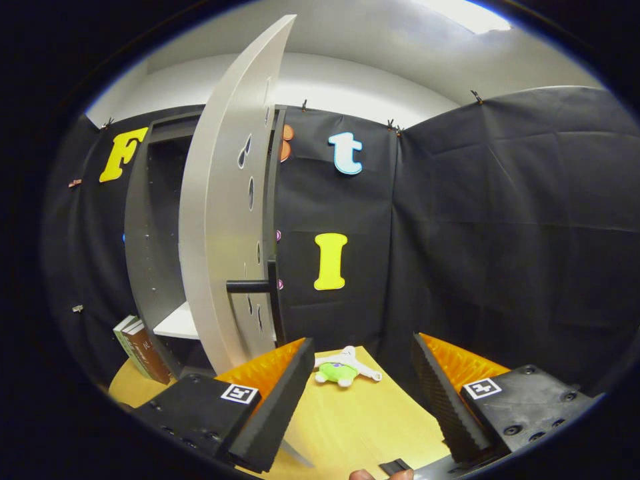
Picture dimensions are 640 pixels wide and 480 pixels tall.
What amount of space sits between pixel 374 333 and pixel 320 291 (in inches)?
20.84

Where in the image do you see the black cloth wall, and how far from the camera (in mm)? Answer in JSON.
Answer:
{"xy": [515, 220], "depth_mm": 517}

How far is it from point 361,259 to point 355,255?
0.045 meters

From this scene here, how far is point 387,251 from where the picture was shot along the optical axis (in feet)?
4.195

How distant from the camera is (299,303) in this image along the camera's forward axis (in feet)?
3.766

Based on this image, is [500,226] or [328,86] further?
[328,86]

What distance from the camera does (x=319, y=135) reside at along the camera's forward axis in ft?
3.604

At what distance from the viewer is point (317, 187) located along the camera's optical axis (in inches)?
44.31

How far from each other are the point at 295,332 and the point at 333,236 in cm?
66.3

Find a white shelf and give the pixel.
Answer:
(179, 323)

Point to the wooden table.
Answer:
(355, 417)

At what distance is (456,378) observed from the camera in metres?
0.068

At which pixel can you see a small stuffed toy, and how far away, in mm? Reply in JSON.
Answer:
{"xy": [342, 369], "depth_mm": 655}

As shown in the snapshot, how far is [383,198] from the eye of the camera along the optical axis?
1247 millimetres

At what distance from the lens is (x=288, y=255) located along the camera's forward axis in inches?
43.89

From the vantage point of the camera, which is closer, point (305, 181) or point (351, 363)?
point (351, 363)

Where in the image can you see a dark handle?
(250, 286)

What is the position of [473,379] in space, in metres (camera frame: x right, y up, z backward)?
(0.067, -0.075, -0.062)

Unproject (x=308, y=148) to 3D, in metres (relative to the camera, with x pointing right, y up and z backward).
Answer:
(-0.082, 0.565, -1.089)

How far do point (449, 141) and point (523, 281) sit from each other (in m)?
0.795

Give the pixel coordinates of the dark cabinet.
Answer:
[152,253]

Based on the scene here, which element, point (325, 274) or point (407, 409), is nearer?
point (407, 409)

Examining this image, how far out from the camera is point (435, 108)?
1376mm
